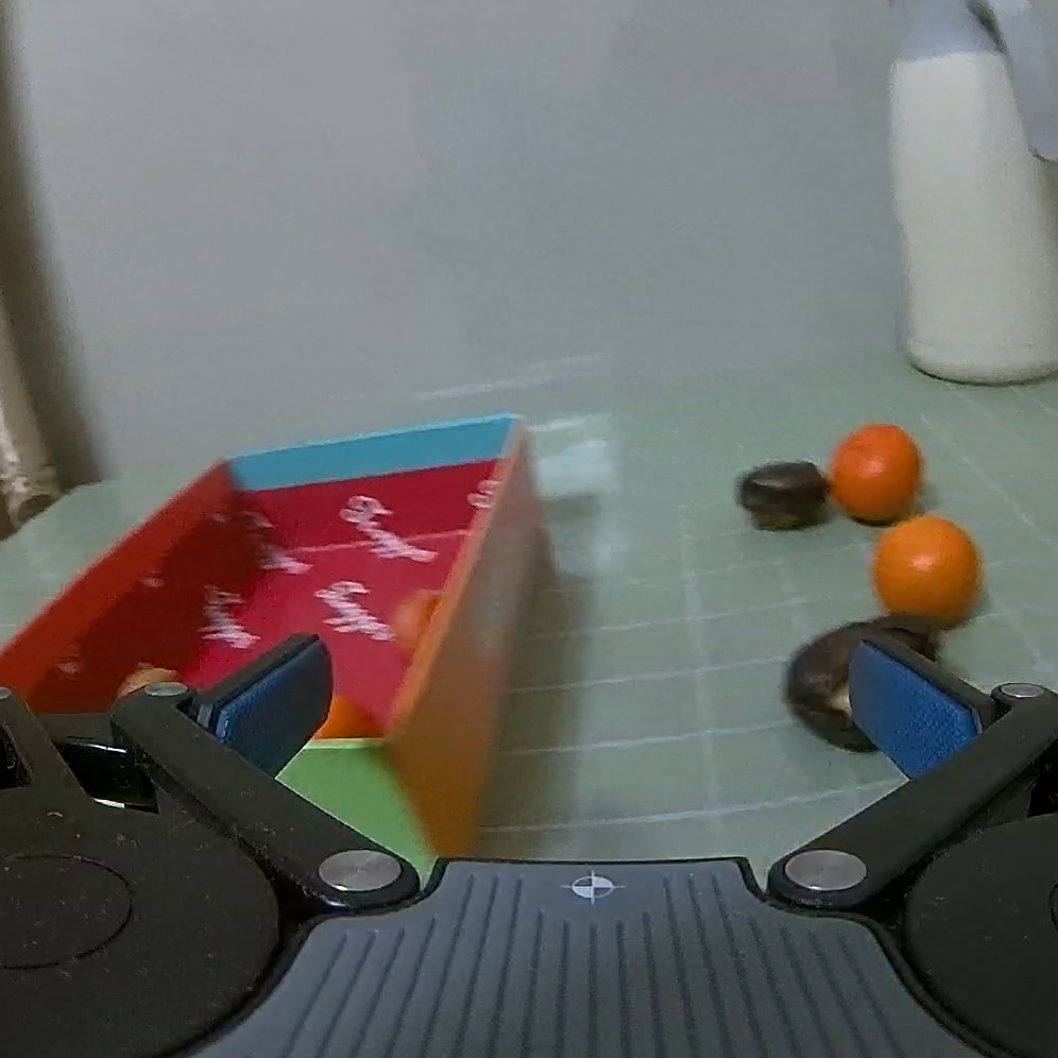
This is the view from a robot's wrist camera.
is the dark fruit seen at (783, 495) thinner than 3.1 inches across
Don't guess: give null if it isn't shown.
Yes.
